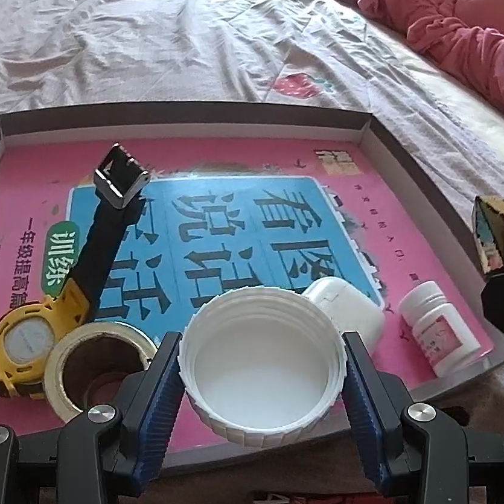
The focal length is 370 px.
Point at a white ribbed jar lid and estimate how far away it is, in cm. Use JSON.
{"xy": [261, 366], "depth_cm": 11.3}
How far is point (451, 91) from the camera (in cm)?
56.6
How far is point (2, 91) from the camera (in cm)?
27.8
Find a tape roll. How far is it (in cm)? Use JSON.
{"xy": [94, 366], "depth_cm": 12.8}
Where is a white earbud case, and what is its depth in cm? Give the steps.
Location: (347, 308)
Opposite edges: (312, 284), (382, 334)
Span in pixels = √((382 − 312)² + (334 − 284)²) = 86 px
Actual span ≈ 4.1 cm
Depth = focal length × actual span / span in pixels = 370 × 4.1 / 86 = 17.6 cm
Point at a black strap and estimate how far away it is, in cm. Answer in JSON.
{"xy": [22, 344], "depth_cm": 12.5}
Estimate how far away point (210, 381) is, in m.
0.11
